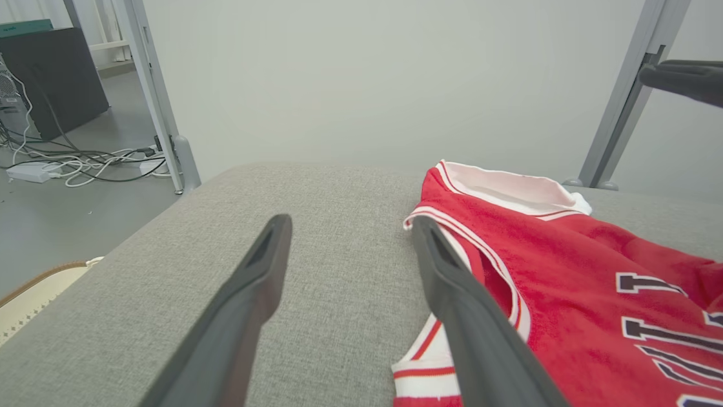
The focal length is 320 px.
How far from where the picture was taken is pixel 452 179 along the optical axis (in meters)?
0.306

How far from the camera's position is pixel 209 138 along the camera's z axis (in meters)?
0.819

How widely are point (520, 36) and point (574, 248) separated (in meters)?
0.466

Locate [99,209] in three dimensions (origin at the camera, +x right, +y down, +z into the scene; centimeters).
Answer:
(-83.0, 2.0, 97.5)

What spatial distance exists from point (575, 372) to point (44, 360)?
32.3cm

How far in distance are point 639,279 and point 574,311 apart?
4.6 centimetres

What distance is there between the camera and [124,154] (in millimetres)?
1229

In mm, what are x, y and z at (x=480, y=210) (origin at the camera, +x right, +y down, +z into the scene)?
(103, 6, 272)

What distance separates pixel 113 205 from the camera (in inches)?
39.06

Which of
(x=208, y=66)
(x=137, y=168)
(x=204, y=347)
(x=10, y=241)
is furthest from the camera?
(x=137, y=168)

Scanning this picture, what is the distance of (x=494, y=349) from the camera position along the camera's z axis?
62mm

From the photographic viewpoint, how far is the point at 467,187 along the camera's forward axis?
0.995ft

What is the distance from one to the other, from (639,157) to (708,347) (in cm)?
57.7

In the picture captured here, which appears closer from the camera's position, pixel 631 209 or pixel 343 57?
pixel 631 209

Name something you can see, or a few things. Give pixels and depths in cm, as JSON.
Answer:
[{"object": "jersey", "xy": [569, 289], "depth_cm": 20.6}, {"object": "computer case", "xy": [46, 83], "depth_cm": 132.7}]

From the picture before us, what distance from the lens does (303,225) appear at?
30.3 cm

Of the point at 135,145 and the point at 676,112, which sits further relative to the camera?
the point at 135,145

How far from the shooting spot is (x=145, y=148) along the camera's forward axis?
1.268 meters
